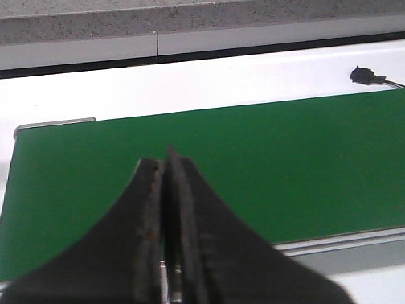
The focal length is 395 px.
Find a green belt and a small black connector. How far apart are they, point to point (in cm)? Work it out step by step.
Green belt: pixel (276, 160), depth ≈ 36.1 cm
Small black connector: pixel (364, 75), depth ≈ 53.9 cm
Offset across the image ≈ 18.9 cm
Depth offset = 53.9 - 36.1 = 17.8 cm
Distance = √(offset across the image² + depth offset²) = √(18.9² + 17.8²) = 26.0 cm
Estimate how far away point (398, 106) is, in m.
0.41
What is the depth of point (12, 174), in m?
0.35
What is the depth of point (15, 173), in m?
0.35
